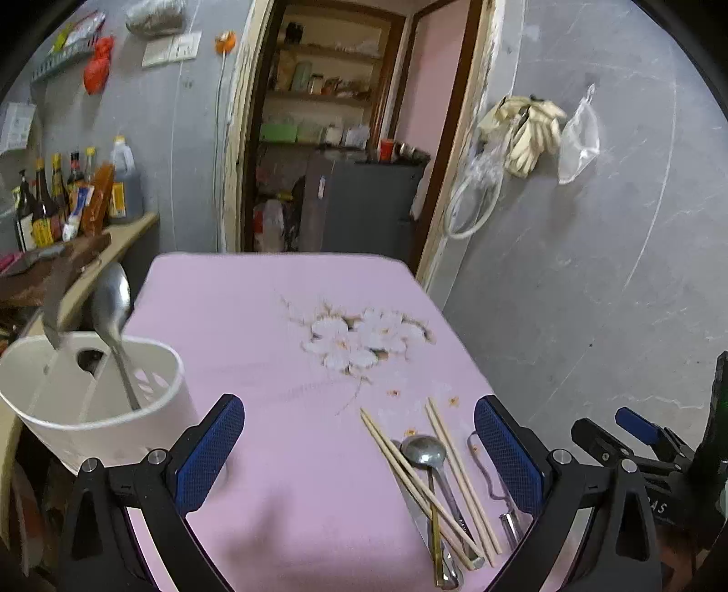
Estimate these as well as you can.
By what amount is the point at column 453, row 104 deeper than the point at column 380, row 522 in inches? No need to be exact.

22 inches, approximately.

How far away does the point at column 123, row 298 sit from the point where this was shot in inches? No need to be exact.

I'd estimate 5 inches.

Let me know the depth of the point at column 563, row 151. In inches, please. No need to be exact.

Close to 18 inches.

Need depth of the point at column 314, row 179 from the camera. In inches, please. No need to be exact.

About 50 inches from the camera.

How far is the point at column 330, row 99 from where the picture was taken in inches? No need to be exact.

It's roughly 62 inches from the lens.

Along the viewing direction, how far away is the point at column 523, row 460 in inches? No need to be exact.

Roughly 3 inches from the viewpoint.

